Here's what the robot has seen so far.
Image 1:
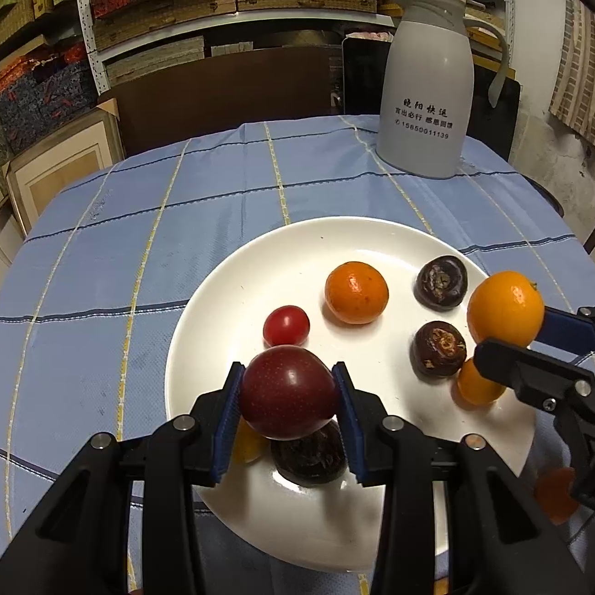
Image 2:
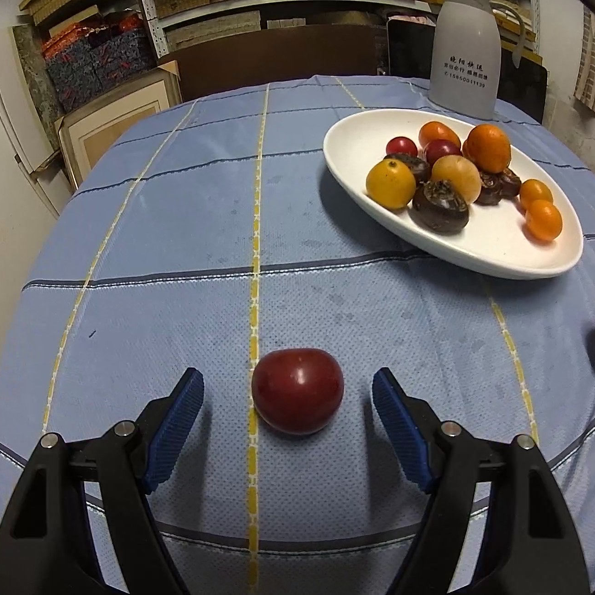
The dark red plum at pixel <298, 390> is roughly 3.8 centimetres across.
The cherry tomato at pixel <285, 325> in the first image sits 17.7 centimetres from the camera.
